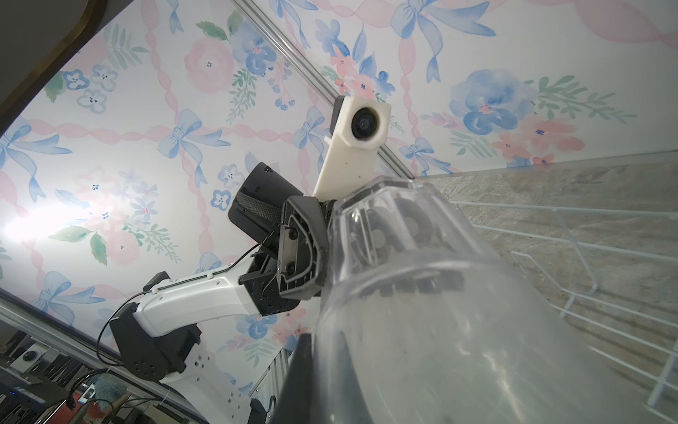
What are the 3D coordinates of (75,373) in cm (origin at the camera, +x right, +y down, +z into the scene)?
(-68.8, 42.7, 66.6)

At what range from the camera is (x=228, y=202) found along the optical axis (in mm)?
737

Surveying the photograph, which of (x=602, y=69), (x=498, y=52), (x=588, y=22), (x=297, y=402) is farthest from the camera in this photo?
(x=498, y=52)

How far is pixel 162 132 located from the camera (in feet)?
2.224

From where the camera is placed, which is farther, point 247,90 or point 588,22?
point 247,90

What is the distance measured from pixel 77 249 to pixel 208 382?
55.8 cm

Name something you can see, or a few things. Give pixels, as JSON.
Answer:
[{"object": "clear tumbler", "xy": [440, 312]}]

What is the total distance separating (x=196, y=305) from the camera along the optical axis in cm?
31.4

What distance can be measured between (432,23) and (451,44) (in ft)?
0.162

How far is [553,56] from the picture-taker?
34.3 centimetres

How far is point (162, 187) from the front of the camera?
2.257 feet

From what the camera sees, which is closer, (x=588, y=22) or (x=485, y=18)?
(x=588, y=22)

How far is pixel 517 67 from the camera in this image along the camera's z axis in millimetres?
384

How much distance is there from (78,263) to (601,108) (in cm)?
115.7

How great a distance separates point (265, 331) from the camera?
2.639ft

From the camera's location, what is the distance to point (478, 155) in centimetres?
57.9

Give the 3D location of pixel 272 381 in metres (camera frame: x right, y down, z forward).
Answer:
(-0.150, 0.493, 0.740)

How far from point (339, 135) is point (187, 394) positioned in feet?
1.552
